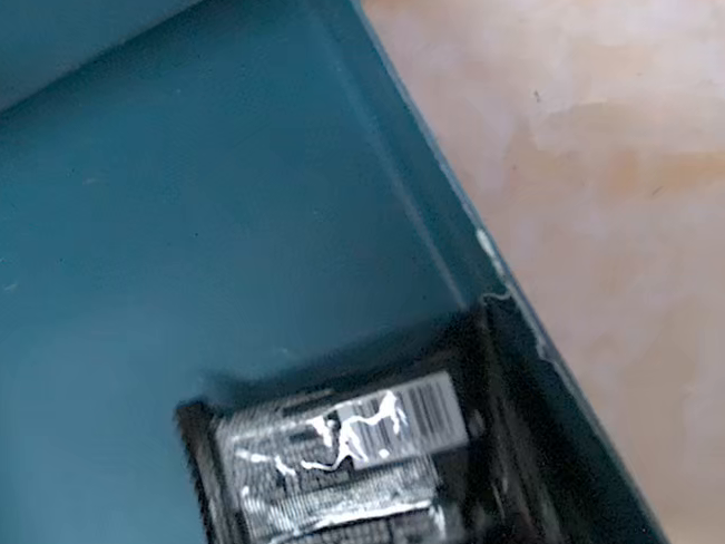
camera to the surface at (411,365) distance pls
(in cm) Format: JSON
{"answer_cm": 19.2}

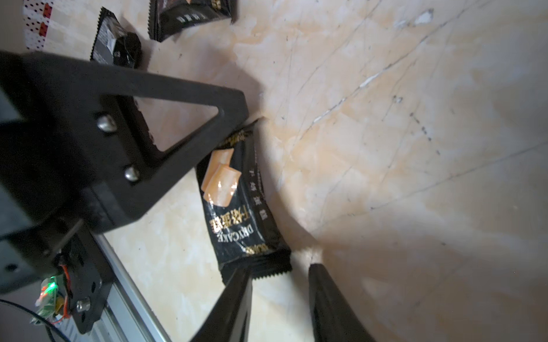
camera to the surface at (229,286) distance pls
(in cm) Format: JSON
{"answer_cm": 7.9}

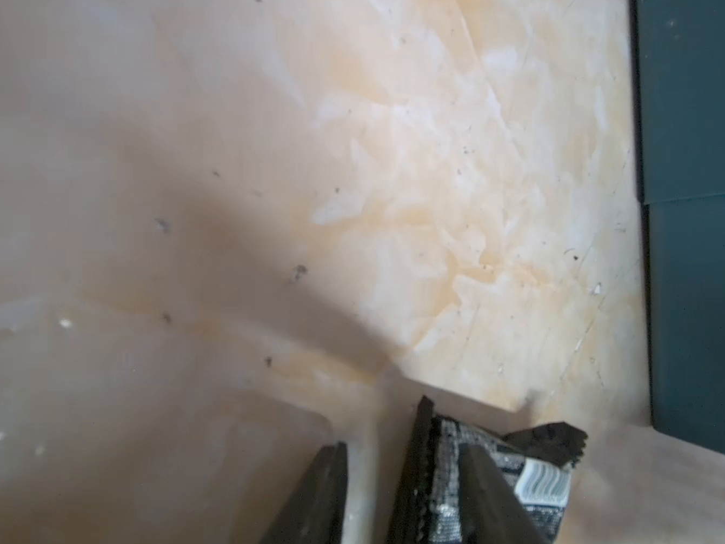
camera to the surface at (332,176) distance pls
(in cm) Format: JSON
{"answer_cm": 10.1}

